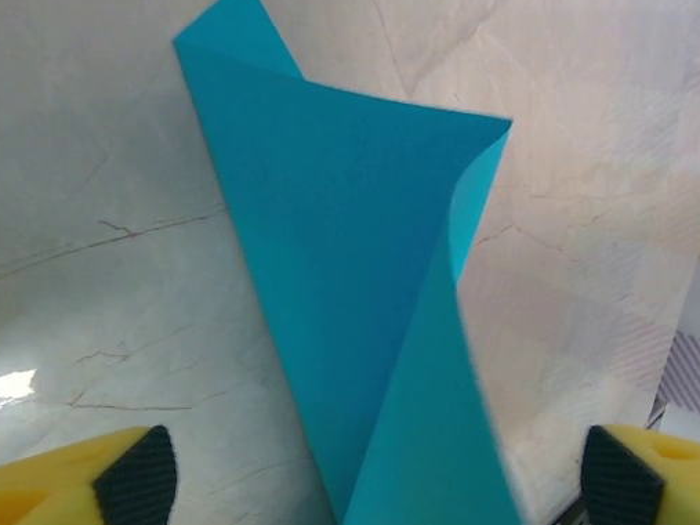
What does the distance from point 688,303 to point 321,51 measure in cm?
60.7

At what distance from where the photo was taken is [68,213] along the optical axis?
109 millimetres

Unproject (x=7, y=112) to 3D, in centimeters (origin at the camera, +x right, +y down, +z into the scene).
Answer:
(-6.1, -2.7, 9.7)

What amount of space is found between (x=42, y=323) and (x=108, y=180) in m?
0.03

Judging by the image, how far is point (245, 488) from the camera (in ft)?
0.55

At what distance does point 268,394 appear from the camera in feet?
0.54

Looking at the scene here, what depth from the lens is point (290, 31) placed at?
0.13 metres

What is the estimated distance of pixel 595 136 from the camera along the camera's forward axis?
10.73 inches

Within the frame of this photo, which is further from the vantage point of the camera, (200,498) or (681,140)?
(681,140)

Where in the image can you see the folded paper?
(366, 303)

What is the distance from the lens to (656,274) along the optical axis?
0.43 metres

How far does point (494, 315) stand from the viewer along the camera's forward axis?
25.1 centimetres

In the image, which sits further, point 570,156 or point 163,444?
point 570,156

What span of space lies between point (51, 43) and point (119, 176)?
27 millimetres

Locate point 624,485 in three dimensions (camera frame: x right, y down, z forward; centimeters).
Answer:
(3.9, 3.2, 7.6)

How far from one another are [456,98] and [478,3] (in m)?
0.03

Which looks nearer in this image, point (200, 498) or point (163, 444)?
point (163, 444)

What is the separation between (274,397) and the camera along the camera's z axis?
165 millimetres
